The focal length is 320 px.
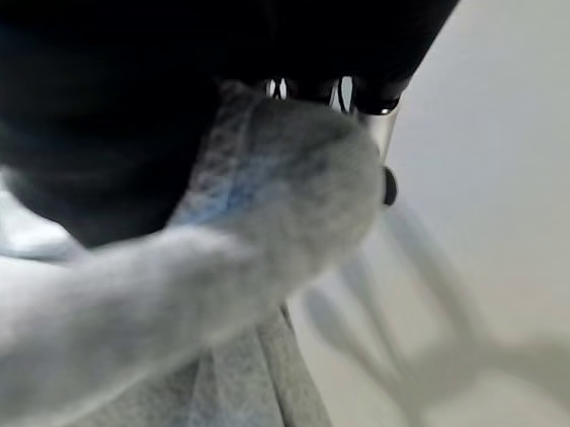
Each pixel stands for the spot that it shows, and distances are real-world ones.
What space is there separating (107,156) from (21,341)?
39 mm

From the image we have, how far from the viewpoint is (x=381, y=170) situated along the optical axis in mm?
85

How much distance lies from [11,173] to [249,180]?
0.160 ft

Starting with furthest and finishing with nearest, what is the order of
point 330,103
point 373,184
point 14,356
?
point 330,103, point 373,184, point 14,356

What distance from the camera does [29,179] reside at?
6.6 cm

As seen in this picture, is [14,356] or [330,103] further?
[330,103]

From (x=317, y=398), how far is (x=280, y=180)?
53 millimetres

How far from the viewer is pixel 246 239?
0.226ft

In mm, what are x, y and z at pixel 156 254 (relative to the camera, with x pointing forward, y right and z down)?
(68, -28, 9)

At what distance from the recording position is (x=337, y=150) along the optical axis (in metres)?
0.08

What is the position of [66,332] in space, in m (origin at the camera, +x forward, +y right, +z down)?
(0.060, -0.043, 0.023)

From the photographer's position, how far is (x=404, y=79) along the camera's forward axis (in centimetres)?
8.4

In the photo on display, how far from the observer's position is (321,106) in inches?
3.17

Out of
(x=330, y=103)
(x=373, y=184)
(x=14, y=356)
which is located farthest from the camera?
(x=330, y=103)

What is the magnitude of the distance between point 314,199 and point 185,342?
4.1cm

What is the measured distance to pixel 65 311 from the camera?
62 mm

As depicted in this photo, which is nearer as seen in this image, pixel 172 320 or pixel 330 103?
pixel 172 320

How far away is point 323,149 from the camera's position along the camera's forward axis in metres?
0.08

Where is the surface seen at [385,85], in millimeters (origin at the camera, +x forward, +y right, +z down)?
(87, 26, -33)

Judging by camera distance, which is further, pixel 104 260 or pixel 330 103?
pixel 330 103

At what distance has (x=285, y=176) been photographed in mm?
73

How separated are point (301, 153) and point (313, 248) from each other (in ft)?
0.07
